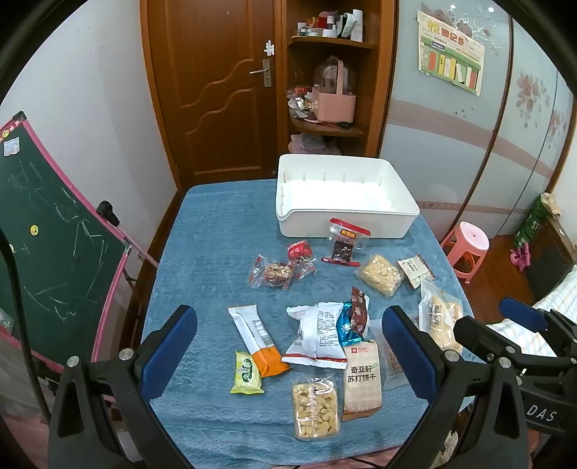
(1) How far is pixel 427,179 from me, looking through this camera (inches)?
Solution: 38.0 inches
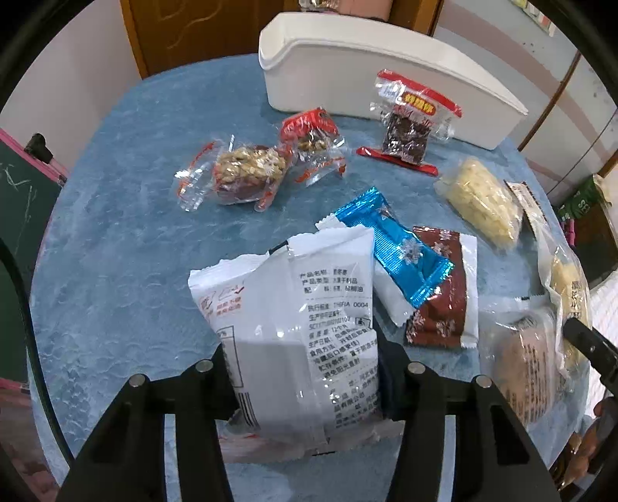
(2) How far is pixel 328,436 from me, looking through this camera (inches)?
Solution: 2.8 inches
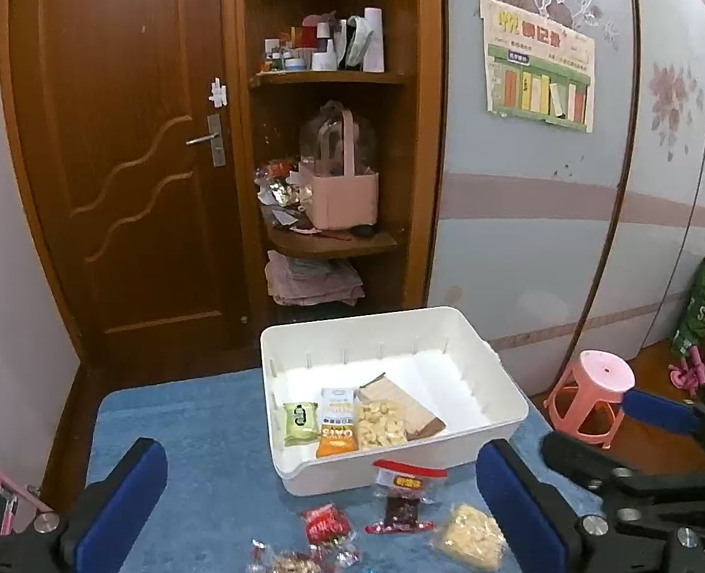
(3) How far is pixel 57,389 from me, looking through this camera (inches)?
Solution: 44.8 inches
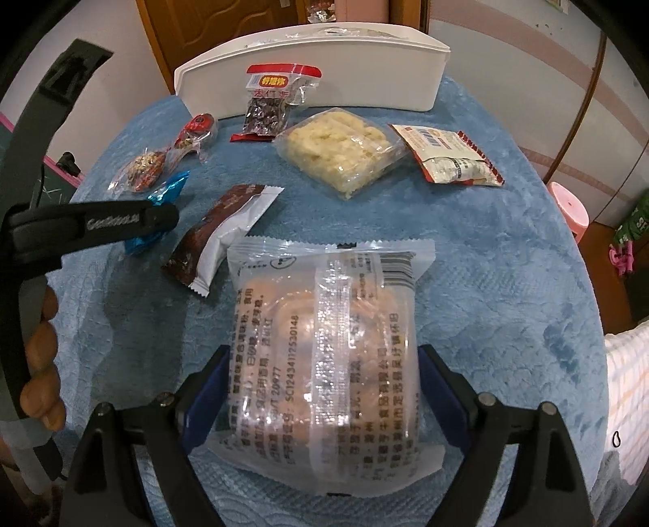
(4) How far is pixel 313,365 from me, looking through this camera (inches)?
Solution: 3.2 inches
